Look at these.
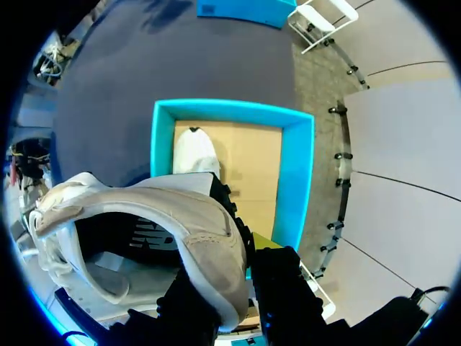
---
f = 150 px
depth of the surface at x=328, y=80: 48.2 in
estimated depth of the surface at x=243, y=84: 14.2 in
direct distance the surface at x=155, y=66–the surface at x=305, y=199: 20.7 in
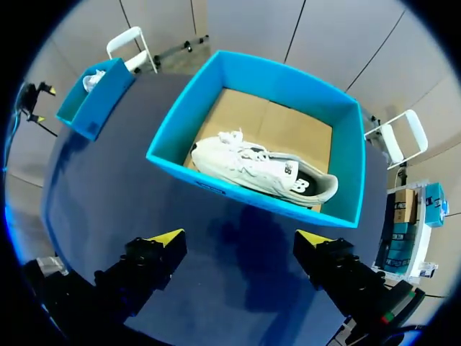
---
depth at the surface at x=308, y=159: 14.3 in
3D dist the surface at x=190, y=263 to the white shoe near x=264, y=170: 10.5 in
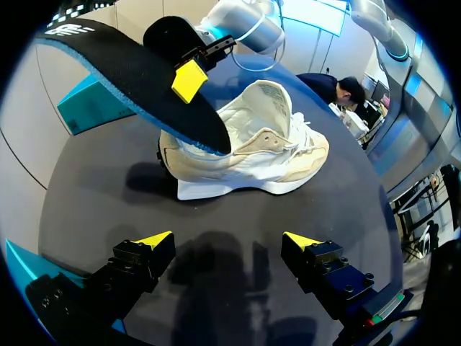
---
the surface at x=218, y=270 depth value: 6.9 in
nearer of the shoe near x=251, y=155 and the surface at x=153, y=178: the shoe near x=251, y=155
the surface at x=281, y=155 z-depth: 7.3 in
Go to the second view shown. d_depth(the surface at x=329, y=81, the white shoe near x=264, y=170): 39.9 in
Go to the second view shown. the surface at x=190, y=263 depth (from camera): 11.7 in
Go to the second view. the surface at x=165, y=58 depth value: 57.9 in
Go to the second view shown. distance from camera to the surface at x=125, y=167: 13.3 in
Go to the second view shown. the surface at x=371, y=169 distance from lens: 14.8 in
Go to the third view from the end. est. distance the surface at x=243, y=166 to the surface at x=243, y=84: 8.9 in
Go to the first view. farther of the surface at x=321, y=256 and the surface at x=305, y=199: the surface at x=321, y=256
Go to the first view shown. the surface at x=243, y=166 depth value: 15.5 in
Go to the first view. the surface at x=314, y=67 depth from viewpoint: 46.0 in
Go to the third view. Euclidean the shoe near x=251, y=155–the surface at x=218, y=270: 6.0 in
